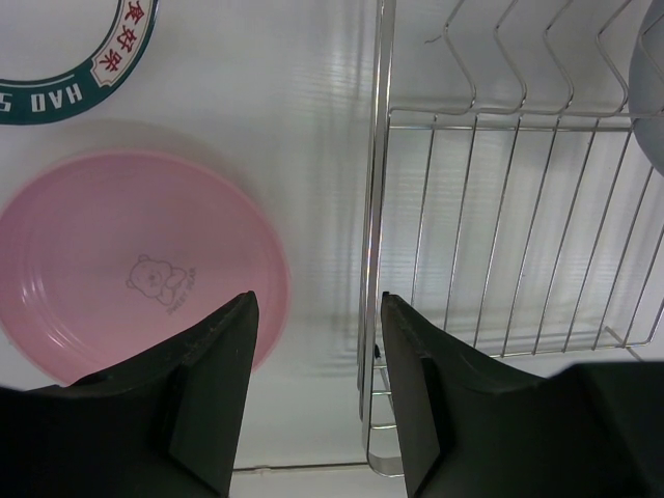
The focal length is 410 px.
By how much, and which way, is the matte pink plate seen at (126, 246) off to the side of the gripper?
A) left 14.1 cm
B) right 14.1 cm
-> A) left 14.1 cm
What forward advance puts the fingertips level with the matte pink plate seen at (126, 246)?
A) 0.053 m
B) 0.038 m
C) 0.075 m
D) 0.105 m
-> D) 0.105 m
